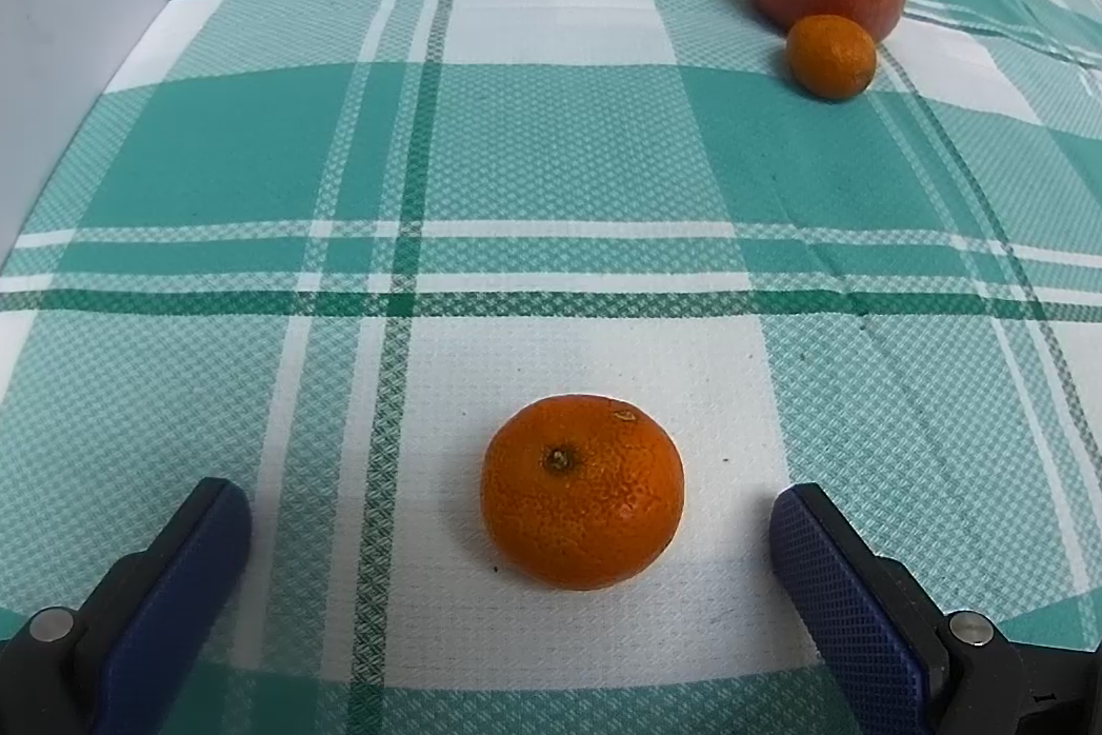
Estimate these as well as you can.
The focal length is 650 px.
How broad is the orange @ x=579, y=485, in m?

0.03

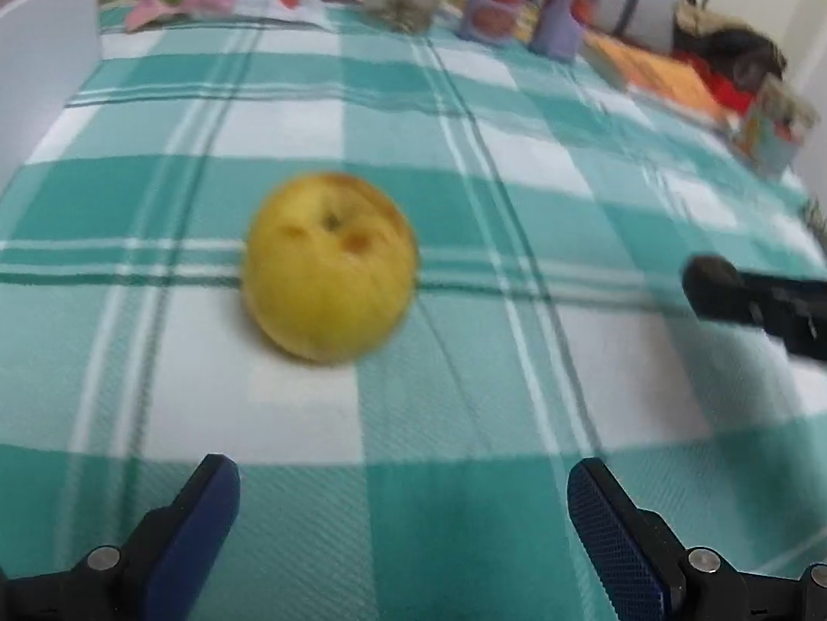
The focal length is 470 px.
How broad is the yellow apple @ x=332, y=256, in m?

0.06

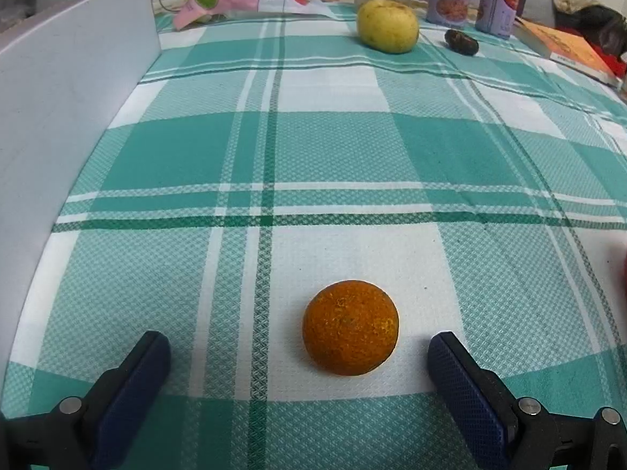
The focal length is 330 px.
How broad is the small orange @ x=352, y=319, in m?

0.03

